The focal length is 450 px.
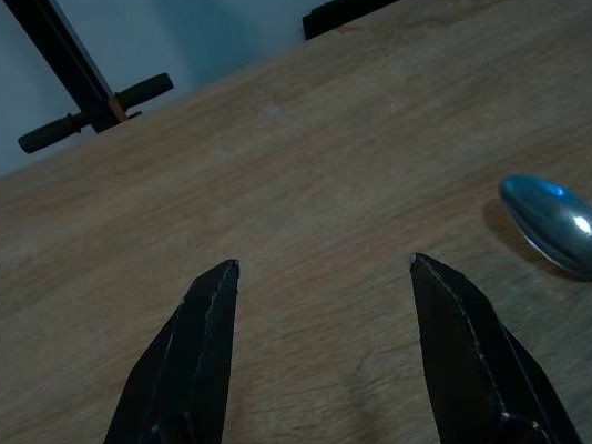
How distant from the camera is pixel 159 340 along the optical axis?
7.9cm

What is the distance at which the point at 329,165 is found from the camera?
0.989ft

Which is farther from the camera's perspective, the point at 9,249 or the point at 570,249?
the point at 9,249

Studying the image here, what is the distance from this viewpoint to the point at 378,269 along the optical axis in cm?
24.1

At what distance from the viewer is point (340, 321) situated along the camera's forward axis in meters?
0.225

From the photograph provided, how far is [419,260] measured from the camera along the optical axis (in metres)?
0.105

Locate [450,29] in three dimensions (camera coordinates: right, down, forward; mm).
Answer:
(129, -161, 378)

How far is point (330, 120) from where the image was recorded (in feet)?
1.094

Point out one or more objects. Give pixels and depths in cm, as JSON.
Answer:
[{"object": "spoon", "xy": [567, 228], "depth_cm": 21.2}]

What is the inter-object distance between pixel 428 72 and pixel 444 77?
1.3 cm

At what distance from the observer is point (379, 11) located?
42.5 cm

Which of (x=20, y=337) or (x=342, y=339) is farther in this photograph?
(x=20, y=337)

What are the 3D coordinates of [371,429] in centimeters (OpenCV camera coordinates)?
(3.1, 8.6, 19.0)

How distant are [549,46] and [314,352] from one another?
0.284m

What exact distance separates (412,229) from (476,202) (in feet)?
0.127

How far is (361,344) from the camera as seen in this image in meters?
0.215

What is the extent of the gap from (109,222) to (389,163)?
0.195 meters
